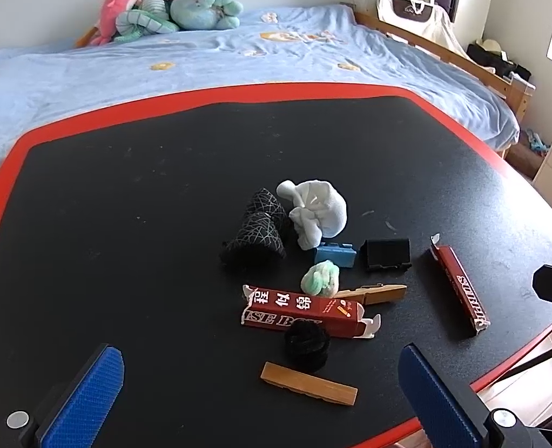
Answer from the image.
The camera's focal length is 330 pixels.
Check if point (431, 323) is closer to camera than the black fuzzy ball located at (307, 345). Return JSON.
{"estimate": false}
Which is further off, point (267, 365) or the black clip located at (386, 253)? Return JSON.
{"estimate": "black clip located at (386, 253)"}
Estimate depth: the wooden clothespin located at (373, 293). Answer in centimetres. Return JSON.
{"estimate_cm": 22.7}
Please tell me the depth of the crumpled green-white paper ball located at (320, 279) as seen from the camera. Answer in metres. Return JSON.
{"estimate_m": 0.224}
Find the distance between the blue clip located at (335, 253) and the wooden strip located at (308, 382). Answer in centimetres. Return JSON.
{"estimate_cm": 10.3}
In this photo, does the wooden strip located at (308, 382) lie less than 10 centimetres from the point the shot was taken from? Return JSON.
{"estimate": false}
